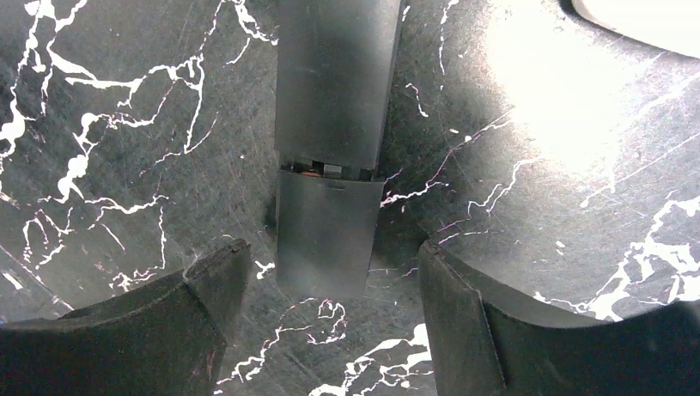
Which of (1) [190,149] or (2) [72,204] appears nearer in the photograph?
(1) [190,149]

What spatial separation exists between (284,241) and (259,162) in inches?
1.34

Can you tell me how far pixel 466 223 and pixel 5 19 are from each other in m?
0.203

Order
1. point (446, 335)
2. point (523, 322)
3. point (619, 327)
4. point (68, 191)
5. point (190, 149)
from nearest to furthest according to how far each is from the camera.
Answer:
point (619, 327) → point (523, 322) → point (446, 335) → point (190, 149) → point (68, 191)

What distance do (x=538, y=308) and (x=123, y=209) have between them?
18.2 cm

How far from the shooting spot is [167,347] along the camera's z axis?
0.262ft

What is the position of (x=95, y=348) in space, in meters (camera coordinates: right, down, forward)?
(-0.040, 0.024, 0.058)

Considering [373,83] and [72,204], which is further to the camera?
[72,204]

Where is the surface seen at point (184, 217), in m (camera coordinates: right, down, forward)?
(-0.077, 0.009, 0.173)

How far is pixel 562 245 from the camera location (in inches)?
5.46

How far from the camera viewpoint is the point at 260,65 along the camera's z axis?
137mm

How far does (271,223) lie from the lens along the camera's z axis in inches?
6.46

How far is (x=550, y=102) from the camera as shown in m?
0.121

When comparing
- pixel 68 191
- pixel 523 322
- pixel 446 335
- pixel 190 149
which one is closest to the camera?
pixel 523 322

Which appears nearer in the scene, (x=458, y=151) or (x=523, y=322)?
(x=523, y=322)

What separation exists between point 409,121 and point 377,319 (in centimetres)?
9.3

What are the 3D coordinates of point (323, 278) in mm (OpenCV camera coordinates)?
(-11, 34, 155)

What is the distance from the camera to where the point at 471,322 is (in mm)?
85

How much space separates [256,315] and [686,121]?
7.44 inches

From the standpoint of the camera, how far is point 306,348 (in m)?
0.190

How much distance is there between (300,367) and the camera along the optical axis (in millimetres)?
197

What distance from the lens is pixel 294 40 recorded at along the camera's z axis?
0.121 metres

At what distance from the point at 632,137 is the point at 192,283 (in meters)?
0.141
